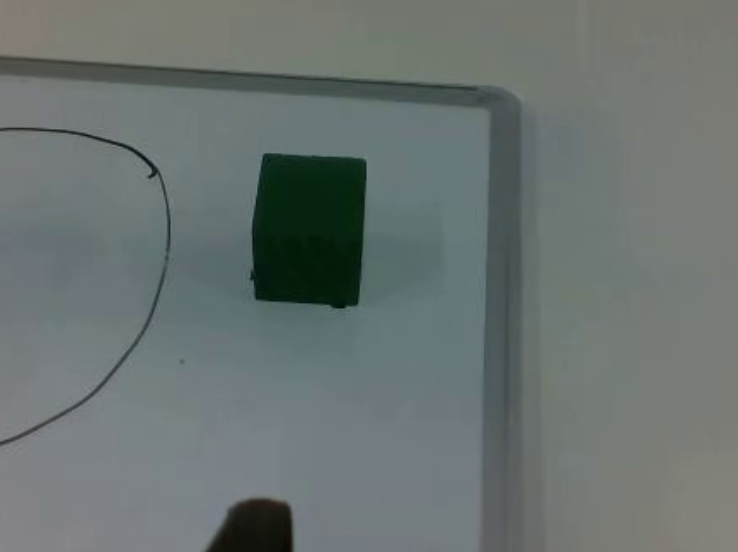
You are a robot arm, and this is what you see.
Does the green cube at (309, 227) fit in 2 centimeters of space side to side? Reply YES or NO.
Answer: NO.
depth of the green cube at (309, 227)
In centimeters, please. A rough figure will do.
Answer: Around 45 centimeters.
